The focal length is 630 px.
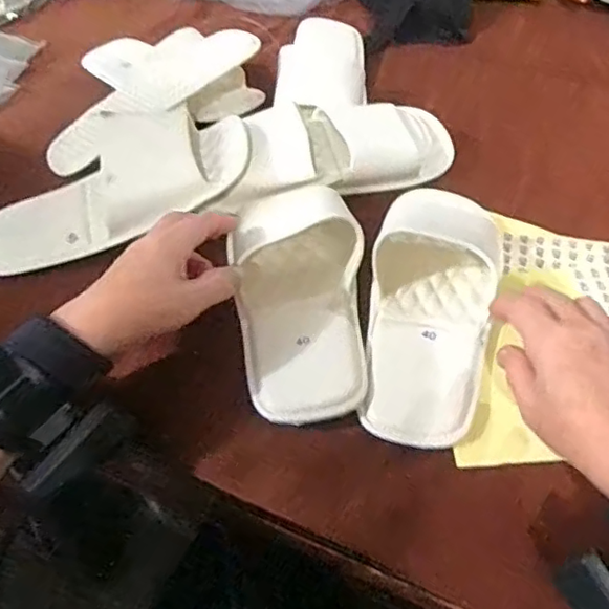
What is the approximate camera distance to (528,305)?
1.206 feet

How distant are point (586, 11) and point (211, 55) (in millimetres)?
528

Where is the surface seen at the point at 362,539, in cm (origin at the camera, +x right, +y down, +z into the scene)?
(3.8, 15.3, 41.0)

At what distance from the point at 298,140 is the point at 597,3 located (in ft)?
1.861

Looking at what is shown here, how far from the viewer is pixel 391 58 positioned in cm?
77.2

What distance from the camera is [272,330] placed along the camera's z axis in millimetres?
477

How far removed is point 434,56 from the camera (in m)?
0.771

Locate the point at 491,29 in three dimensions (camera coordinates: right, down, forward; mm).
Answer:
(245, -359, 802)

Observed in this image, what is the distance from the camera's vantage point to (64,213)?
1.835 ft

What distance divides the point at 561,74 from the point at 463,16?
16.6cm

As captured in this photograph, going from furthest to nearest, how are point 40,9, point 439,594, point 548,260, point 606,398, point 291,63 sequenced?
point 40,9 > point 291,63 > point 548,260 > point 439,594 > point 606,398

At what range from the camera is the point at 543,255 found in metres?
0.531

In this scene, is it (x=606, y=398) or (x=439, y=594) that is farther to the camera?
(x=439, y=594)

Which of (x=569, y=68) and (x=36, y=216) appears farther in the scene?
(x=569, y=68)

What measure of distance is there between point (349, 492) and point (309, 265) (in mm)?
192

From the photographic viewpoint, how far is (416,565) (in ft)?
1.306

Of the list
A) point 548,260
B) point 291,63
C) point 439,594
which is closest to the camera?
point 439,594

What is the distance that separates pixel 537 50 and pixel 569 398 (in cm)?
59.1

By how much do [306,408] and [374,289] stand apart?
0.389 feet

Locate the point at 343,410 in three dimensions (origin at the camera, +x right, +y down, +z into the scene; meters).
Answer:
(0.027, 0.072, 0.429)

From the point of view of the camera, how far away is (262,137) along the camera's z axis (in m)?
0.552

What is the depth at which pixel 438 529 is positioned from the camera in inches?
15.80

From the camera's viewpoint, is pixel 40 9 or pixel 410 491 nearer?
pixel 410 491
